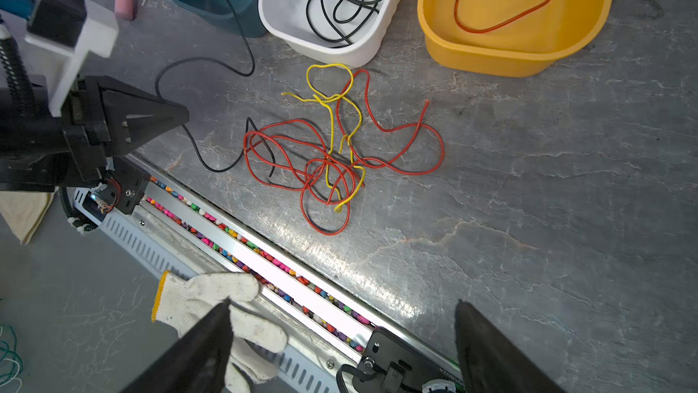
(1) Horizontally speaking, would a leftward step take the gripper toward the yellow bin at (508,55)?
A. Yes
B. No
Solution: B.
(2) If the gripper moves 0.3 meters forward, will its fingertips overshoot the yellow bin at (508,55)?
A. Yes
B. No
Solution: A.
